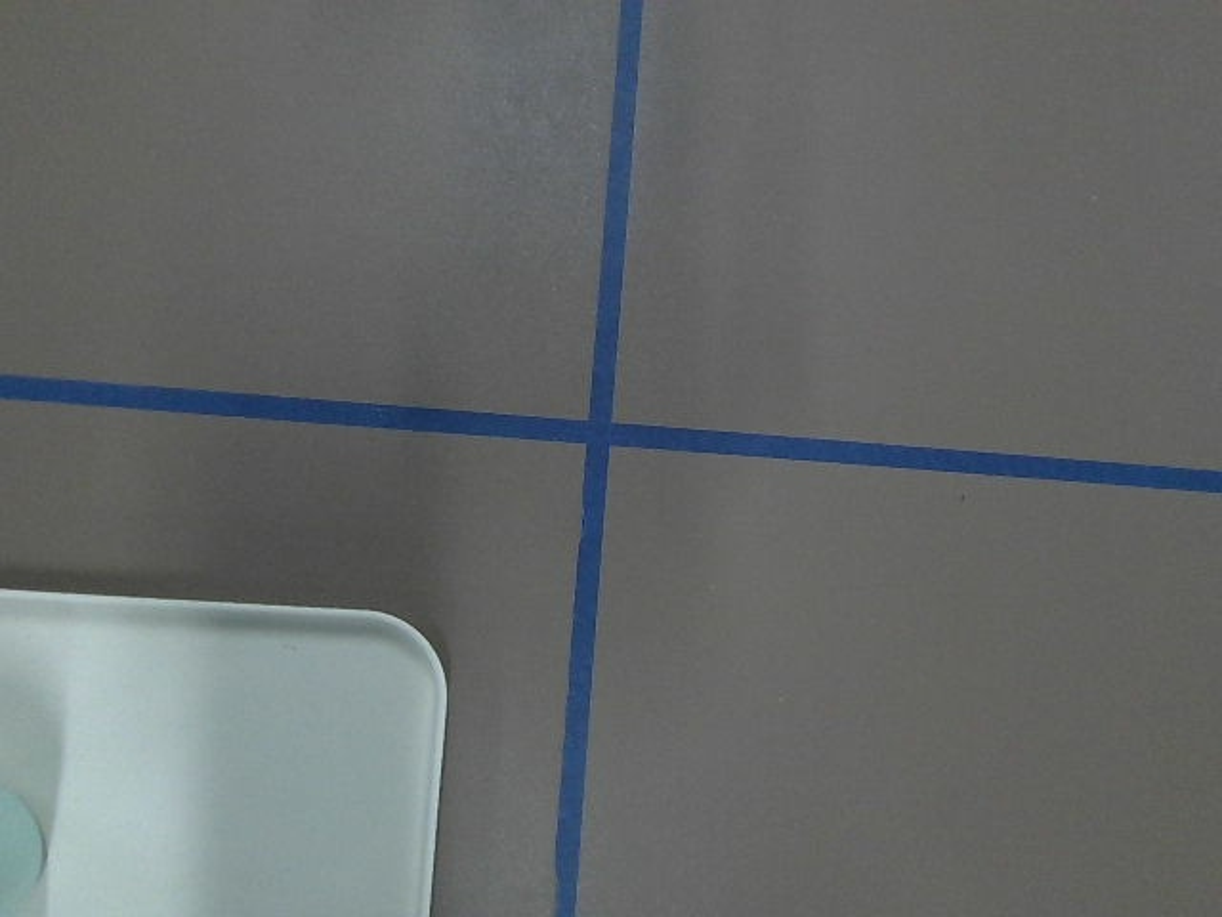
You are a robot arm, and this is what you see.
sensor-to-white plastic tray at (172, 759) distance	35.4 cm.
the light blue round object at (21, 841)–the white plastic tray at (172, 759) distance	6.4 cm.
